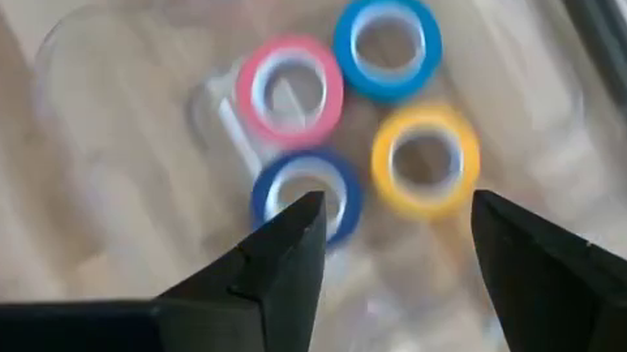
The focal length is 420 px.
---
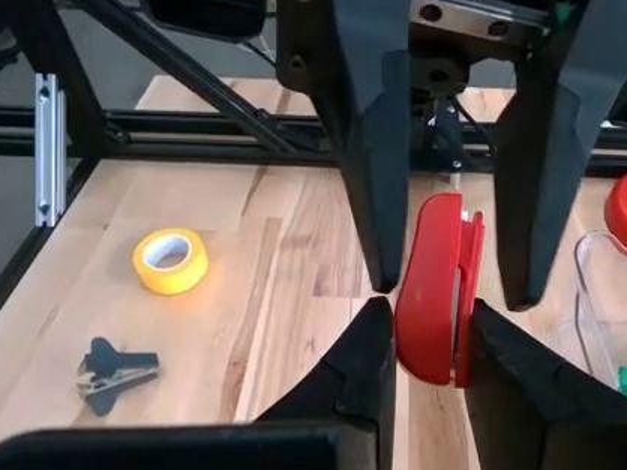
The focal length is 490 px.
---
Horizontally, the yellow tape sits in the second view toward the left.
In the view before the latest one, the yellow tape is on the right.
